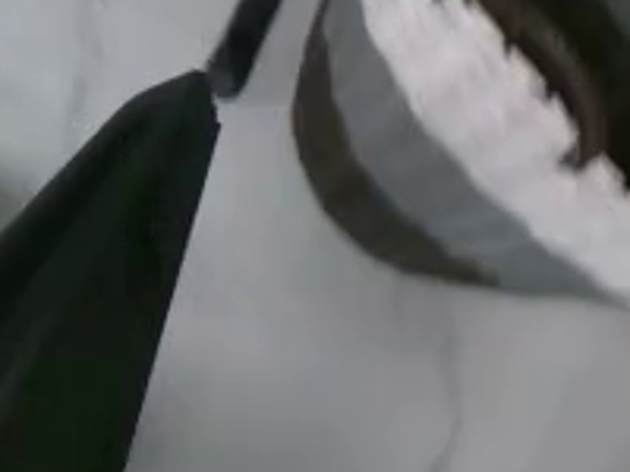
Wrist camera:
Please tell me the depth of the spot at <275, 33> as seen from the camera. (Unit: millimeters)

Close to 1039 millimeters.

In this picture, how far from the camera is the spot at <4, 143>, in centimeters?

Its depth is about 97.4 centimeters.

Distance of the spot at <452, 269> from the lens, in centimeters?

90.7 centimeters or so.

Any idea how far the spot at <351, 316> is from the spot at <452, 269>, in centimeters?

14.9 centimeters or so.

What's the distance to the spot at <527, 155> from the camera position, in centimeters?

About 64.4 centimeters from the camera.

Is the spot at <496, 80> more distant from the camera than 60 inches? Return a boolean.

False

